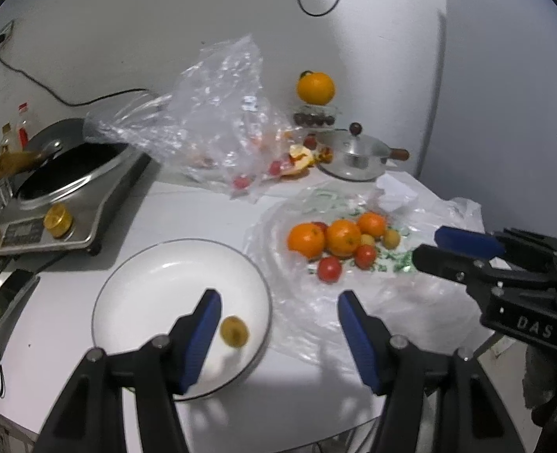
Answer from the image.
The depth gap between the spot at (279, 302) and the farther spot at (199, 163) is 18.0 cm.
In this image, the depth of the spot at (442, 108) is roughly 49.5 cm.
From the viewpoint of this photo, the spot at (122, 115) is 38.1 cm away.
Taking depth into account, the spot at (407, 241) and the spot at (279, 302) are 21.7 cm apart.
